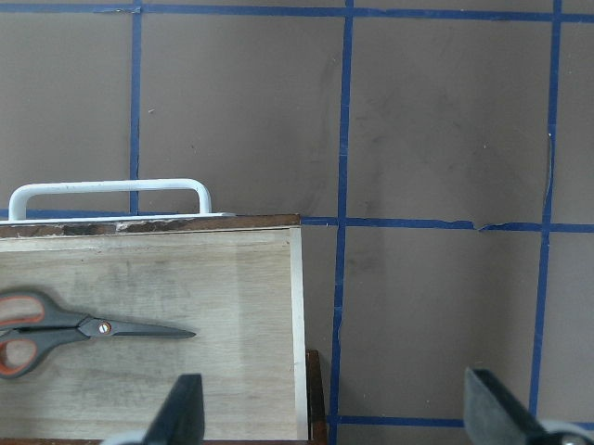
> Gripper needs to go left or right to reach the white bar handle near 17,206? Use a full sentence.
With respect to the fingers, the white bar handle near 17,206 is located on the left.
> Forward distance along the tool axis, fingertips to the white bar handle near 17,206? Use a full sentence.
Depth-wise, along the approach, the white bar handle near 17,206 lies in front of the fingers by 200 mm.
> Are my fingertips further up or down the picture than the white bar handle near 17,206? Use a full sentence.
In the picture, the fingertips appear further down.
